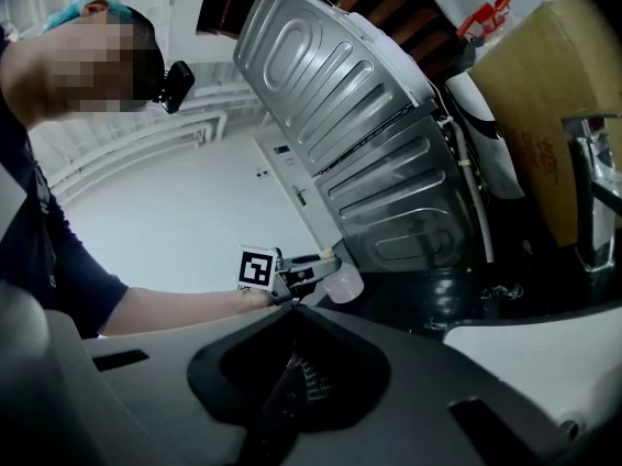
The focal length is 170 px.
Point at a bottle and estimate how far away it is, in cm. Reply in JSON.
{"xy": [343, 286], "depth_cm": 31.5}
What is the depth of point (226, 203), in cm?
192.2
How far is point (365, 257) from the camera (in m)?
0.70
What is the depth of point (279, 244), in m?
2.13
